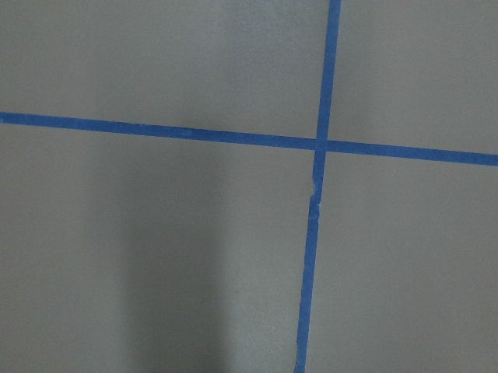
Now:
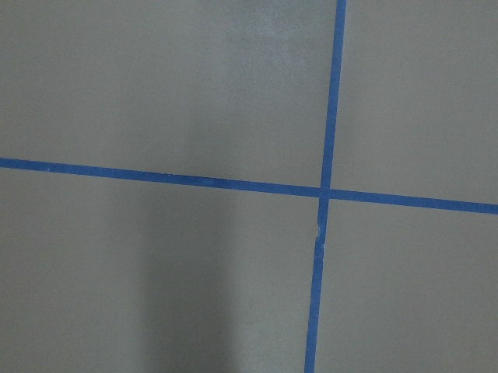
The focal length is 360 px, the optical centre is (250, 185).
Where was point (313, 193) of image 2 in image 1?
[307, 146]
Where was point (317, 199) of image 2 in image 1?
[312, 152]
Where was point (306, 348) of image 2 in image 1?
[299, 318]
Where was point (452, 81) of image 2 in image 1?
[471, 13]
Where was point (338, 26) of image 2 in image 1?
out of view
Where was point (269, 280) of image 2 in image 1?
[258, 244]
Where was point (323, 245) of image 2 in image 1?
[318, 205]
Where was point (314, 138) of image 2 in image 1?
[309, 81]
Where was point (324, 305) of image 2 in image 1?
[319, 270]
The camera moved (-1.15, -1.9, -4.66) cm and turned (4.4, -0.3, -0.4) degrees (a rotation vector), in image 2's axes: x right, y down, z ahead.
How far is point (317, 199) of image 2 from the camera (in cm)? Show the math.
In image 1: (312, 152)
Lens distortion: small
Corrected for the turn = (312, 152) rotated by (-4.4, 0.3, 0.4) degrees = (314, 180)
Shift in y = 180 − 199 = -19 px
Pixels from centre = 180 − 185 = -5 px
Depth = (focal length × move down − pixels from centre × move ahead) ÷ shift = (360 × (-1.9) − (-5) × (-4.66)) ÷ (-19) = (-684 − 23.3) ÷ (-19) = -707.3 ÷ (-19) = 37.2 cm
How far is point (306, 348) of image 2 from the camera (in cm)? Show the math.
In image 1: (299, 318)
Lens distortion: small
Corrected for the turn = (299, 318) rotated by (-4.4, 0.3, 0.4) degrees = (301, 351)
Shift in x = 301 − 306 = -5 px, too small to triangulate
Depth ≈ 36.6 cm
